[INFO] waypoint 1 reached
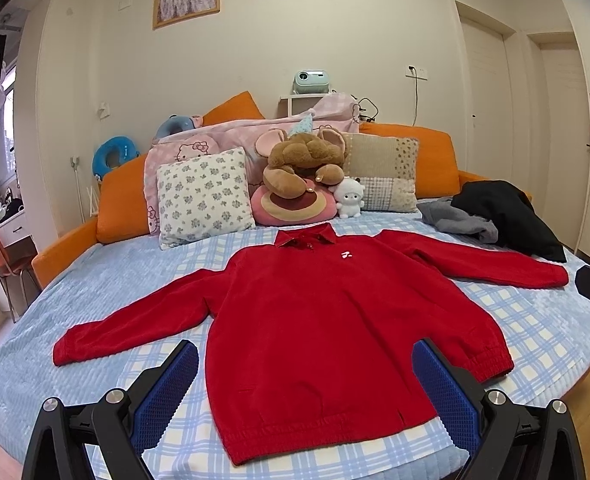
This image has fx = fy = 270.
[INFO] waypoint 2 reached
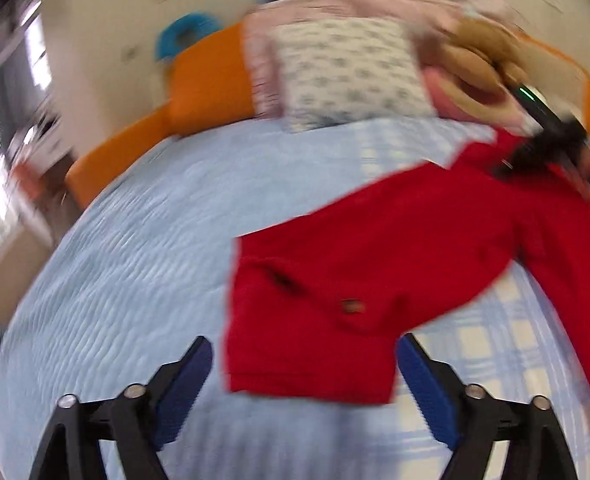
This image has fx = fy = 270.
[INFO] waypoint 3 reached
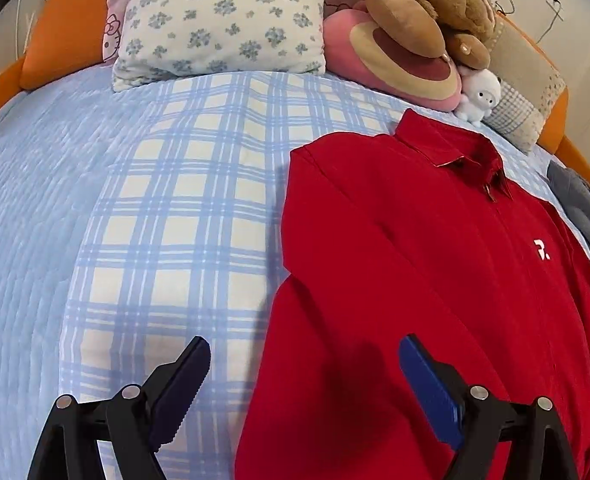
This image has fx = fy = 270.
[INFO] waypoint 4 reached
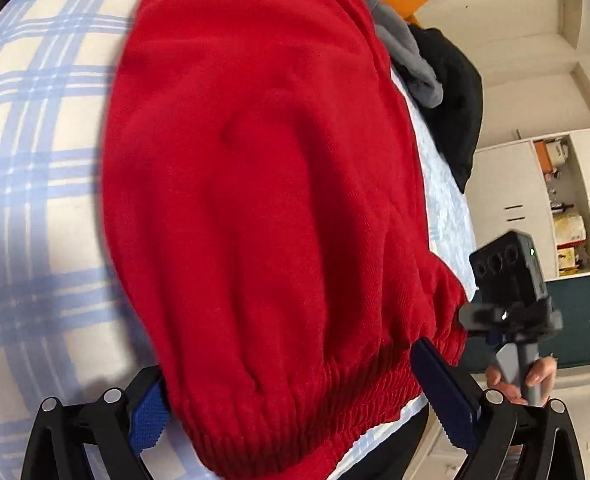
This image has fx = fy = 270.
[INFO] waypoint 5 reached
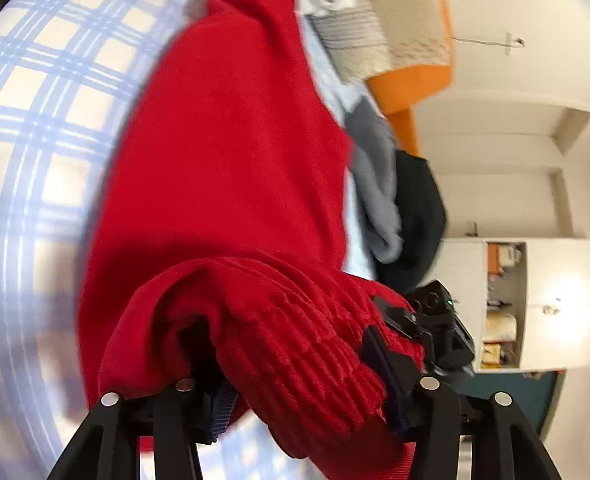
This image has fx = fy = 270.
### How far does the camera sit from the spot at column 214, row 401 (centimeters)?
About 7.4 cm.

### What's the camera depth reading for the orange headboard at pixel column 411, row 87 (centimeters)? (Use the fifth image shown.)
The camera is 82.3 cm from the orange headboard at pixel column 411, row 87.

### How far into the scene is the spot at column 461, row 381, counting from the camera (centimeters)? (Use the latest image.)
It's about 19.3 cm away.

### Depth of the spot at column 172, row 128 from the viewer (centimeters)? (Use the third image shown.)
Its depth is about 26.5 cm.

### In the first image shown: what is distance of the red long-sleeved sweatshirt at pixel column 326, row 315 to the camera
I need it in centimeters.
Its depth is about 45.1 cm.

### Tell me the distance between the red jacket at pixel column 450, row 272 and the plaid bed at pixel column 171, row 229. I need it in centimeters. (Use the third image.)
Close to 22.0 cm.

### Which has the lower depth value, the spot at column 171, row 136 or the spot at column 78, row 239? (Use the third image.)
The spot at column 78, row 239, by the look of it.

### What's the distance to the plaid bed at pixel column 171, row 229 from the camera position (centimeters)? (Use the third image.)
It's roughly 19.2 cm from the lens.

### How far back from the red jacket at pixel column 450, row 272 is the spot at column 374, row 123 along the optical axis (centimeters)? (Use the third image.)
It's 16.1 cm deeper.

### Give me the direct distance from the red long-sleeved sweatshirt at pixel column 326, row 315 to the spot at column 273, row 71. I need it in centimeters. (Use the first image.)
I'd say 142.1 cm.

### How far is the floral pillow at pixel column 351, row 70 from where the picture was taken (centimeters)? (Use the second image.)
The floral pillow at pixel column 351, row 70 sits about 55.5 cm away.

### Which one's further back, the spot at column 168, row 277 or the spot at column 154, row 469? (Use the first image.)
The farther one is the spot at column 168, row 277.

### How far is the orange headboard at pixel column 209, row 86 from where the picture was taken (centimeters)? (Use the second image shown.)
The depth is 76.8 cm.

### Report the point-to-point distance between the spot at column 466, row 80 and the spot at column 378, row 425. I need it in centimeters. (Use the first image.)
216.7 cm or so.

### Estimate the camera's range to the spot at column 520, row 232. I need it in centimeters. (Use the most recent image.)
Somewhere near 156.8 cm.

